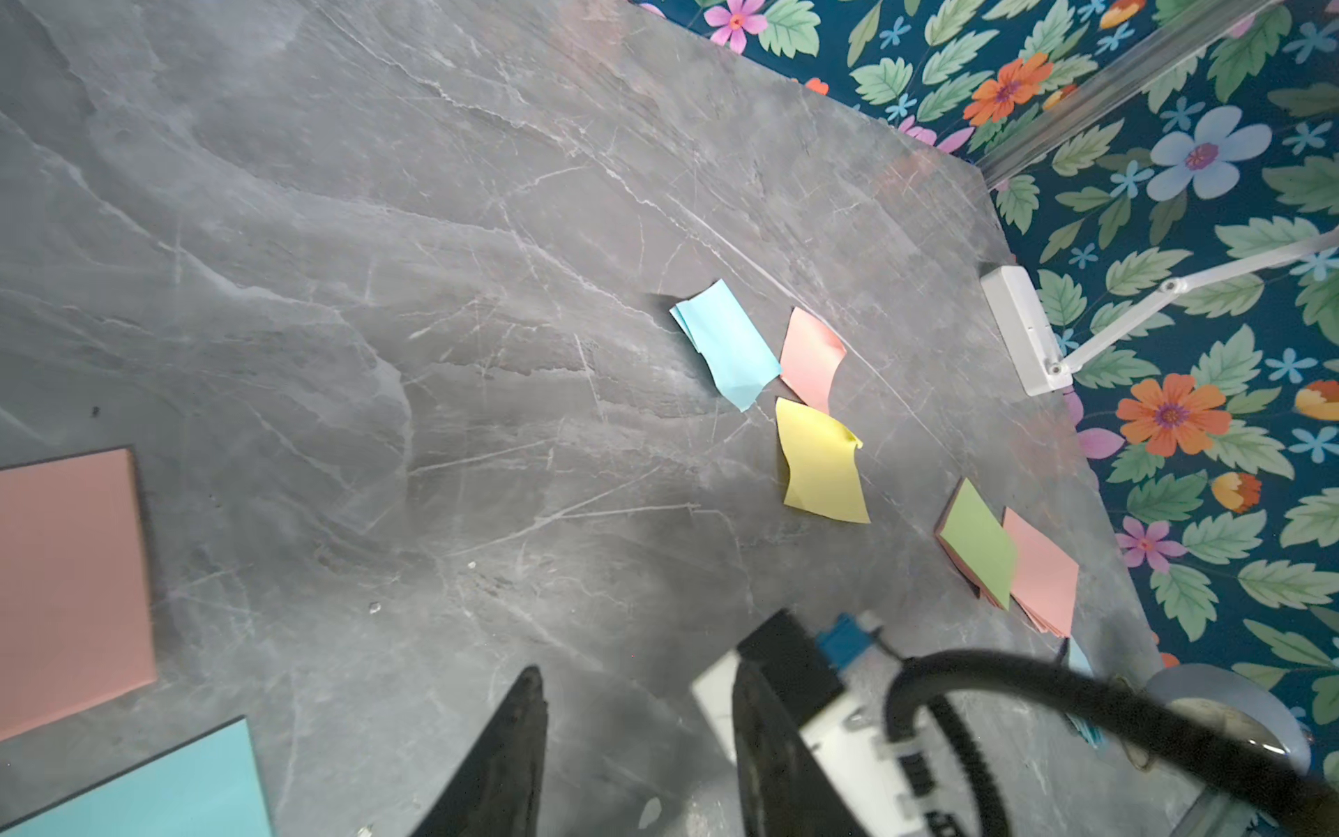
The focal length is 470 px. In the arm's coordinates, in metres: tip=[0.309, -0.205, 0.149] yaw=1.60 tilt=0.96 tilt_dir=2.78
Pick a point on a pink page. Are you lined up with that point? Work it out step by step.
Pink page: pixel (95, 570)
Going straight down, the gripper lands at: (500, 656)
Error right in the image ≈ -0.135 m
Error up in the image ≈ 0.028 m
Image right, in the arm's axes = (cos(yaw), sin(yaw)) = (cos(1.60), sin(1.60)) = (-0.029, 1.000)
Image up, in the arm's axes = (-sin(yaw), cos(yaw)) = (-1.000, -0.029)
Move = error right · image right + error up · image up = -0.135 · (-0.029, 1.000) + 0.028 · (-1.000, -0.029) = (-0.024, -0.136) m
Goal = tip + move = (0.309, -0.205) + (-0.024, -0.136) = (0.285, -0.341) m
Distance to move = √((-0.024)² + (-0.136)²) = 0.138 m
Lined up (within 0.02 m)? 0.138 ≥ 0.02, so no
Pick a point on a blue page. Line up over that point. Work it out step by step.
Blue page: pixel (713, 321)
Going straight down, the gripper lands at: (500, 656)
Error right in the image ≈ 0.117 m
Error up in the image ≈ 0.191 m
Image right, in the arm's axes = (cos(yaw), sin(yaw)) = (cos(1.60), sin(1.60)) = (-0.029, 1.000)
Image up, in the arm's axes = (-sin(yaw), cos(yaw)) = (-1.000, -0.029)
Move = error right · image right + error up · image up = 0.117 · (-0.029, 1.000) + 0.191 · (-1.000, -0.029) = (-0.194, 0.111) m
Goal = tip + move = (0.309, -0.205) + (-0.194, 0.111) = (0.115, -0.094) m
Distance to move = √((-0.194)² + 0.111²) = 0.224 m
Lined up before the move (within 0.02 m)? 0.224 ≥ 0.02, so no
